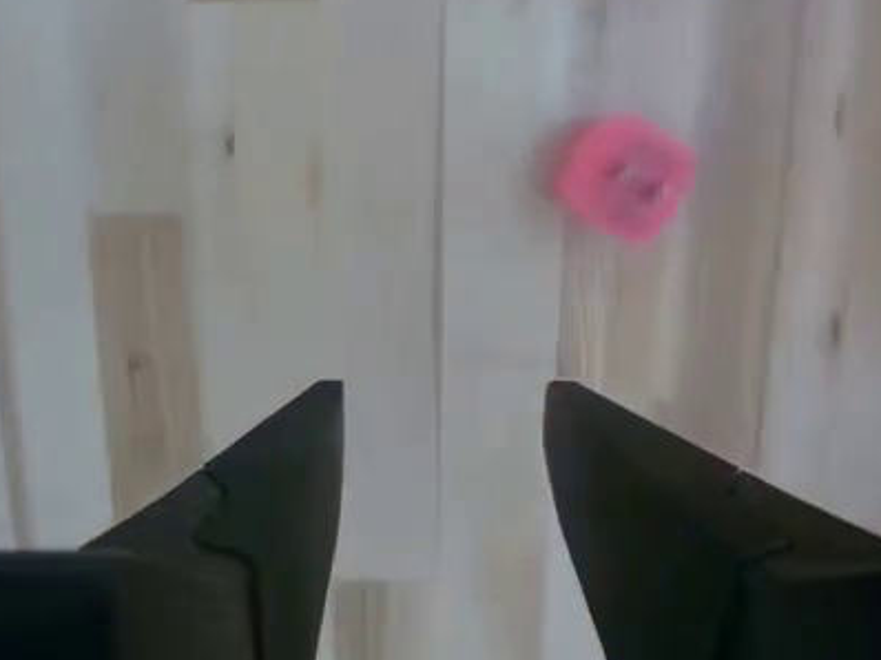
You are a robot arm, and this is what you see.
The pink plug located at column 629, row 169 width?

38 millimetres.

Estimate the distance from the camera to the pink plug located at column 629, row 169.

219 millimetres.

